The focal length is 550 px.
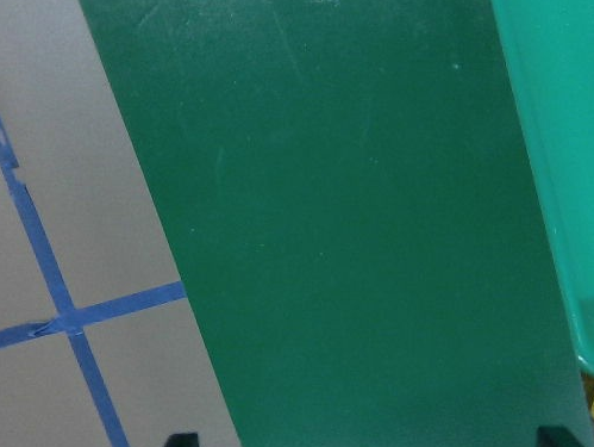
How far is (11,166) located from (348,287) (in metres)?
0.195

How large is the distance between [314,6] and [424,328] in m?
0.134

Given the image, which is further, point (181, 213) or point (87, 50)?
point (87, 50)

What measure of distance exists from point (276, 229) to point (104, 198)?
12.1 centimetres

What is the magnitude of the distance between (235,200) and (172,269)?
97mm

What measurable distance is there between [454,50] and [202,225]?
119 mm

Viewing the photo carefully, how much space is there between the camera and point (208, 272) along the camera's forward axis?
0.228 metres

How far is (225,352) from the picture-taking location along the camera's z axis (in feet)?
0.765

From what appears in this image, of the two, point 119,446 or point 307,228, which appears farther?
point 119,446

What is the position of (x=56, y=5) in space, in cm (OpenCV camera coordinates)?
(-12.0, -10.9, 28.6)

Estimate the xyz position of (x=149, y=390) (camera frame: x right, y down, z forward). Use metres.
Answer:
(-0.084, 0.095, 0.316)

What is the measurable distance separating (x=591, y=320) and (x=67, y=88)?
0.300 meters

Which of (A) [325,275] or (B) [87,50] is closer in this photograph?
(A) [325,275]

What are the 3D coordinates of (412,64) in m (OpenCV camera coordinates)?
(0.044, -0.060, 0.211)

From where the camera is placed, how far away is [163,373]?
0.313 meters

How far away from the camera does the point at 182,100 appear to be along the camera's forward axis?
0.219 metres

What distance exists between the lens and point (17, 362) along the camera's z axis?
1.047ft

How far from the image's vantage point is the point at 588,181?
0.278m

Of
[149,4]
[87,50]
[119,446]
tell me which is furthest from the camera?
[119,446]

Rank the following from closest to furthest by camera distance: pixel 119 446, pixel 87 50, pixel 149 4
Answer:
1. pixel 149 4
2. pixel 87 50
3. pixel 119 446

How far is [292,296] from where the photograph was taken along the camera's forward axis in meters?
0.229

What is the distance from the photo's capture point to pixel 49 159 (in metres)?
0.299

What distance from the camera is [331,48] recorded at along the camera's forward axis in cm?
21.3
